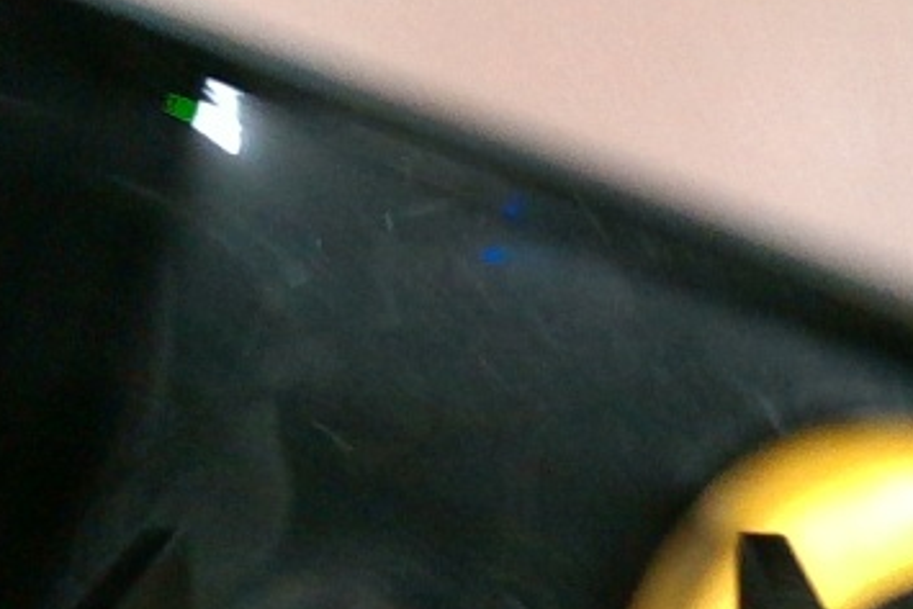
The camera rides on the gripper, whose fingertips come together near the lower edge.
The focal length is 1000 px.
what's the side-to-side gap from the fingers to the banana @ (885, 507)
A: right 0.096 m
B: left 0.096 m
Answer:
A: right 0.096 m
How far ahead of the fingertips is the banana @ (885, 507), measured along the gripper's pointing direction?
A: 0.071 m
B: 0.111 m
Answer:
A: 0.071 m
